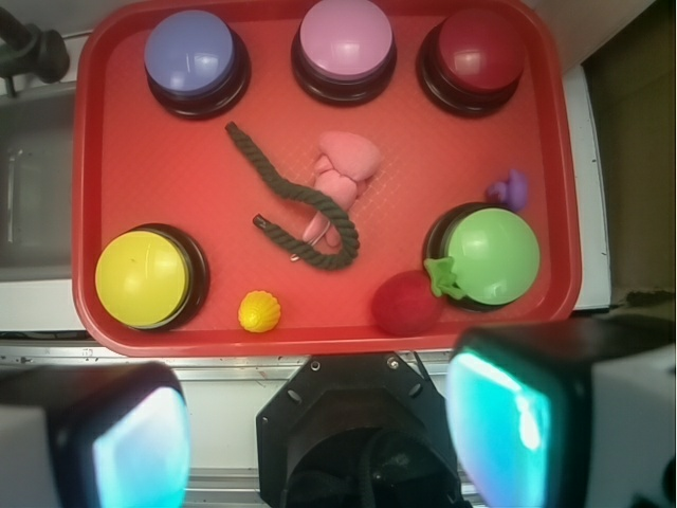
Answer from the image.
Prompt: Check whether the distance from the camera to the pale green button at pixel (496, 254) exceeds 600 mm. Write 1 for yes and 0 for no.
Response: 0

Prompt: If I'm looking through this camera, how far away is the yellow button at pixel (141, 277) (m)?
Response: 0.252 m

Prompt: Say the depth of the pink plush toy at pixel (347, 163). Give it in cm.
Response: 26.0 cm

